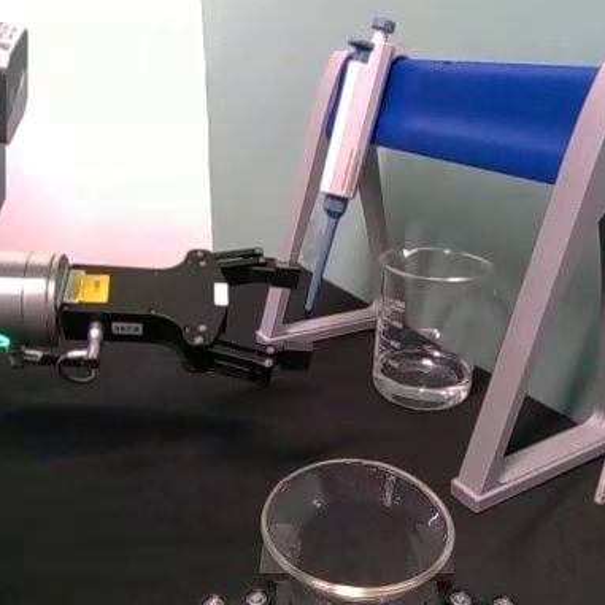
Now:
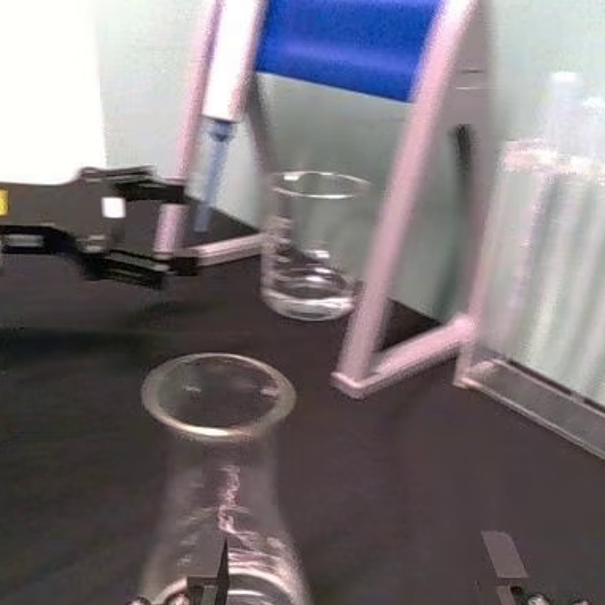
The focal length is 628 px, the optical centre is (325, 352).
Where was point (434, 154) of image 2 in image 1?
[577, 239]
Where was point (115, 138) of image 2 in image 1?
[224, 205]
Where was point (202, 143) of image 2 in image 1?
[315, 220]
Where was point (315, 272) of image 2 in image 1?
[428, 355]
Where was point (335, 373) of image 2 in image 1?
[456, 481]
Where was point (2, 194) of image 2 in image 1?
[108, 280]
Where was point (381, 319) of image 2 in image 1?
[510, 420]
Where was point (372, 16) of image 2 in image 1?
[508, 90]
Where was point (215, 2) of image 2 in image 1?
[337, 77]
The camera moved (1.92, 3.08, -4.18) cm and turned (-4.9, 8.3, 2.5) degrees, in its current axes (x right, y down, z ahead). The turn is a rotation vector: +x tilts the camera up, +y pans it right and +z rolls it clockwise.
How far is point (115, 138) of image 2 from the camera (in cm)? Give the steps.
In image 1: (224, 205)
Lens distortion: small
With the camera's turn undone = (224, 205) rotated by (4.9, -8.3, -2.5) degrees = (116, 147)
Parallax in y = 147 − 138 = 9 px, too small to triangulate
Depth ≈ 102.3 cm
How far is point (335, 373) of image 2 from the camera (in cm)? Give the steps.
In image 1: (456, 481)
Lens distortion: small
With the camera's turn undone = (456, 481) rotated by (4.9, -8.3, -2.5) degrees = (366, 420)
Parallax in y = 420 − 373 = 47 px
Pixels from centre = 420 − 352 = 68 px
Depth = (focal length × move down − pixels from centre × move ahead) ÷ parallax = (628 × 3.08 − 68 × (-4.18)) ÷ 47 = (1934.24 − (-284.24)) ÷ 47 = 2218.48 ÷ 47 = 47.2 cm
